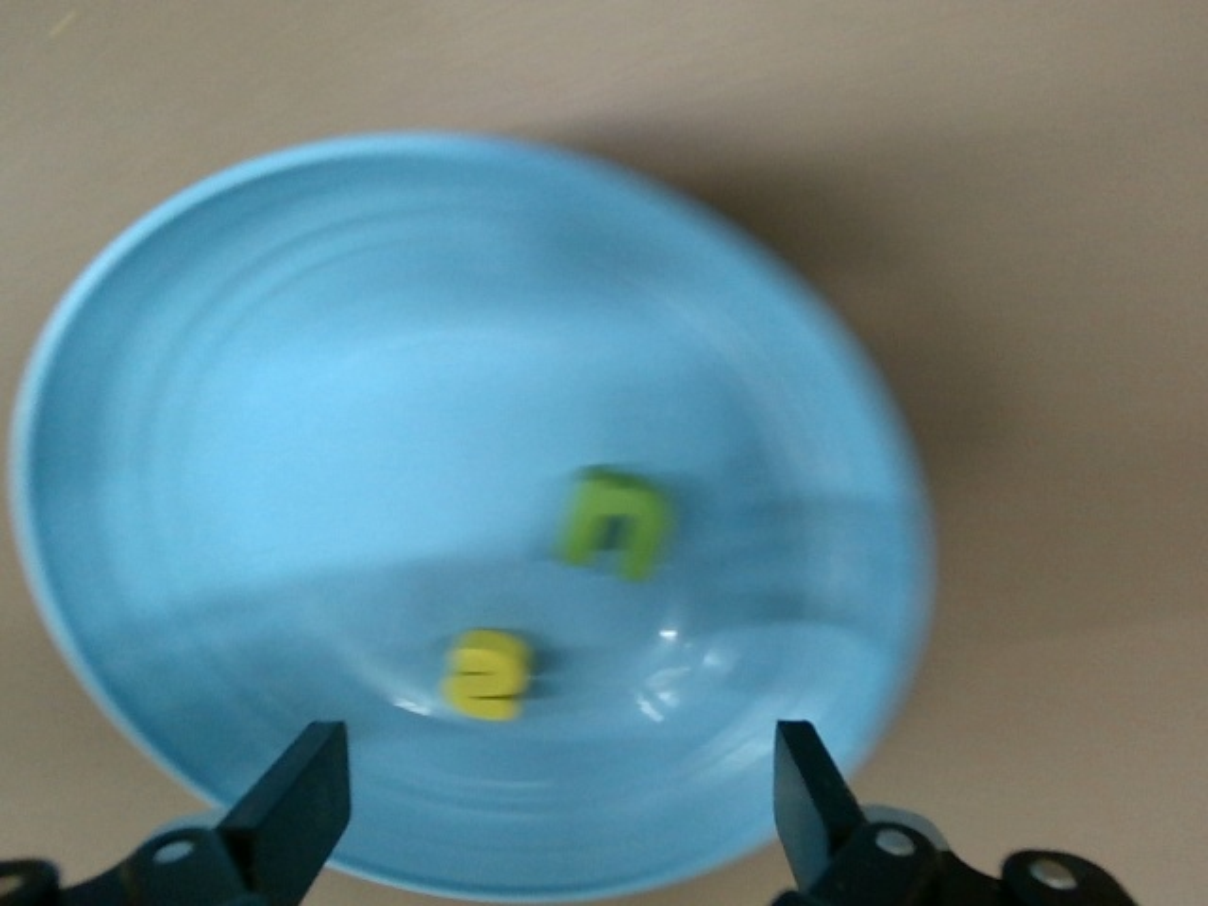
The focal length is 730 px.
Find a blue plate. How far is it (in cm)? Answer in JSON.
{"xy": [378, 378], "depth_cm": 16.1}
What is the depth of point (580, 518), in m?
0.166
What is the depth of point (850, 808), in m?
0.116
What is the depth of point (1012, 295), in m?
0.150
